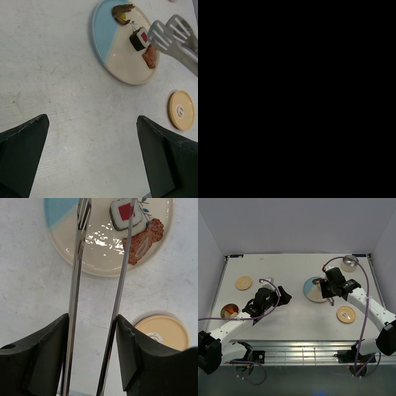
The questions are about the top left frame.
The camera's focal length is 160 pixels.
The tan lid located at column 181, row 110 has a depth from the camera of 46 cm.
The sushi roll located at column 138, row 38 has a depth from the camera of 36 cm.
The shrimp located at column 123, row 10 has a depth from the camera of 37 cm.
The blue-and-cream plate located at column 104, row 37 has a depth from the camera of 34 cm.
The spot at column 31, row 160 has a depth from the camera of 11 cm.
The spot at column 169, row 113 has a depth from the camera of 44 cm.
